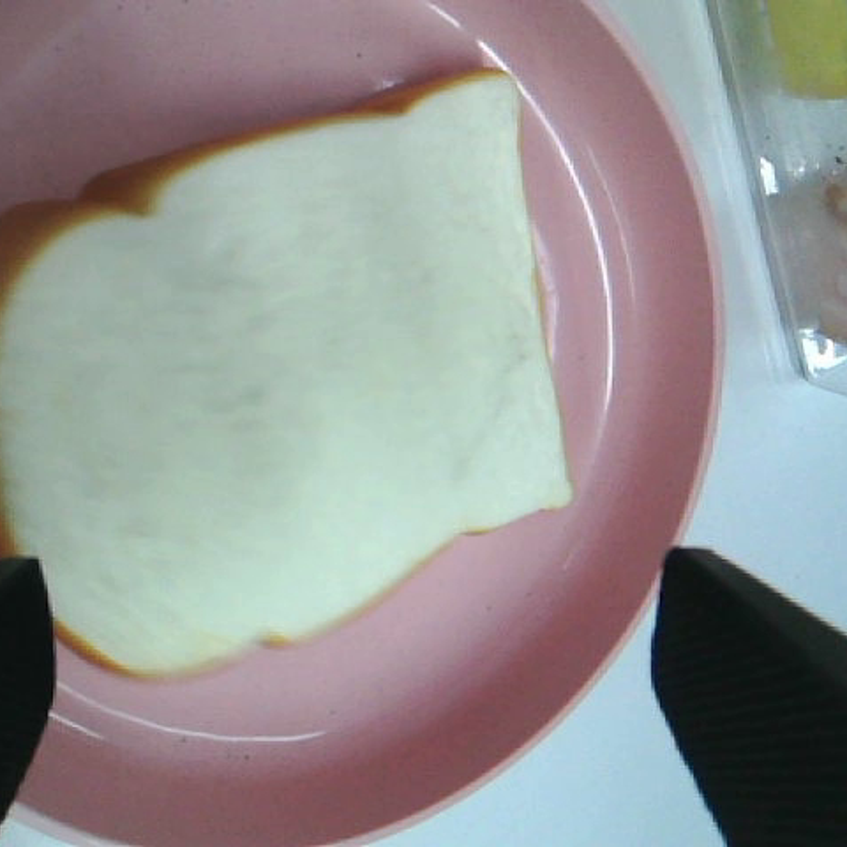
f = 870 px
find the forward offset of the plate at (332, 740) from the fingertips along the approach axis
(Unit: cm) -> 7
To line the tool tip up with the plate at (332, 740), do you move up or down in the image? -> down
